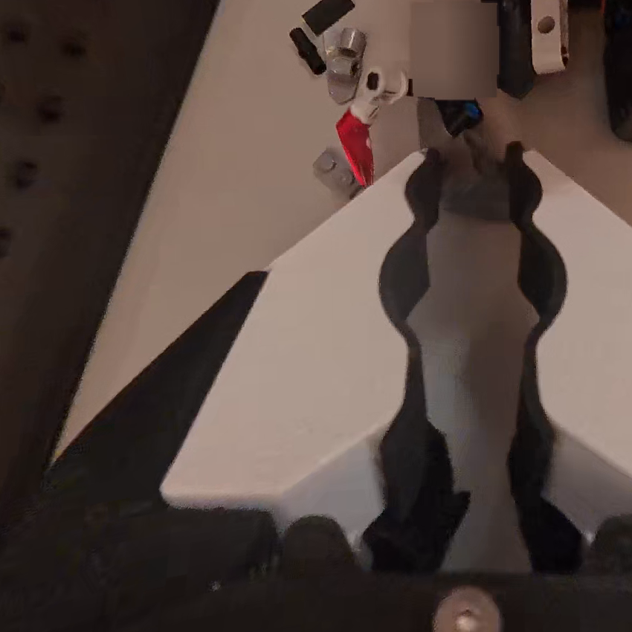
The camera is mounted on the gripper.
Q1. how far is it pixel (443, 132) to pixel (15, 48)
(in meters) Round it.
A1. 0.15m

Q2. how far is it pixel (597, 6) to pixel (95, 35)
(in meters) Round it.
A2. 0.15m

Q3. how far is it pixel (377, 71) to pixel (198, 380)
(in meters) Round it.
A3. 0.09m

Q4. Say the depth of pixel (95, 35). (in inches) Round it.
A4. 8in

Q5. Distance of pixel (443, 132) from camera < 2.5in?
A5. no

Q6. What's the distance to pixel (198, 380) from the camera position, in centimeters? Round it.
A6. 8cm

